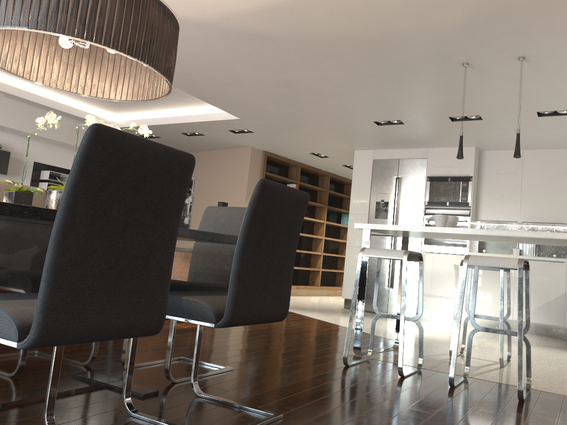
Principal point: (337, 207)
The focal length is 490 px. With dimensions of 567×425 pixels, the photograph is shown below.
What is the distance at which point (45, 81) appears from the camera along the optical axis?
238 cm

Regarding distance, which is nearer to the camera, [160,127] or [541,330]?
[541,330]

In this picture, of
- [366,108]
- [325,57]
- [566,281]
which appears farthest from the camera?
[566,281]

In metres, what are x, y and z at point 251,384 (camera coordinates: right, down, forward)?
(-0.45, 0.93, 2.56)

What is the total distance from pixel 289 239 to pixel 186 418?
823 mm

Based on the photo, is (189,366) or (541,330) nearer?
(189,366)

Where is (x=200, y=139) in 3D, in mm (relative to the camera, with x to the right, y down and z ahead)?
(-2255, -1129, 8027)

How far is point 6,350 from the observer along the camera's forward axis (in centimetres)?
189

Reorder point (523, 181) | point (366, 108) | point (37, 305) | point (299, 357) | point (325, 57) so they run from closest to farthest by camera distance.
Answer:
point (37, 305) < point (299, 357) < point (325, 57) < point (366, 108) < point (523, 181)

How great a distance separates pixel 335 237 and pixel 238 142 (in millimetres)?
3442

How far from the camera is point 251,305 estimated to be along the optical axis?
186cm

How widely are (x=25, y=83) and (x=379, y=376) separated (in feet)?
20.6

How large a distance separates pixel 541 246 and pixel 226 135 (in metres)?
4.96

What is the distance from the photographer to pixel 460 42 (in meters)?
3.87

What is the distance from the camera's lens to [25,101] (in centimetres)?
673

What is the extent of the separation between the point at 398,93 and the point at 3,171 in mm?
5414

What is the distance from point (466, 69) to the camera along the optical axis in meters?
4.37

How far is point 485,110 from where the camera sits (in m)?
5.40

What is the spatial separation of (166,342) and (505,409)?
7.54ft

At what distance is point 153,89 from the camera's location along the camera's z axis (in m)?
2.34

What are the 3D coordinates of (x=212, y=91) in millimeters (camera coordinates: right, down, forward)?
(-1432, -1335, 5598)

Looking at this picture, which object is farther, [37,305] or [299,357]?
[299,357]

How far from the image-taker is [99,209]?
1.26 meters
